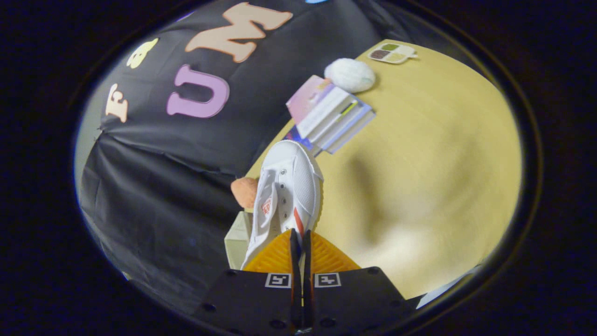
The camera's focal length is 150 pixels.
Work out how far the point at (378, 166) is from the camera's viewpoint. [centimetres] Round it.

29

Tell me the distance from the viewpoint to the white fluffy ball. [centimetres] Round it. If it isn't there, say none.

29

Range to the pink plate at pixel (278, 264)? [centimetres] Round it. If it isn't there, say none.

none

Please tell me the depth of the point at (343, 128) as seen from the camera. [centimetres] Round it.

34

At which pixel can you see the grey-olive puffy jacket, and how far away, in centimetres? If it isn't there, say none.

none

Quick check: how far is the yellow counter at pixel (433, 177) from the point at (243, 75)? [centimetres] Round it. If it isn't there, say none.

73

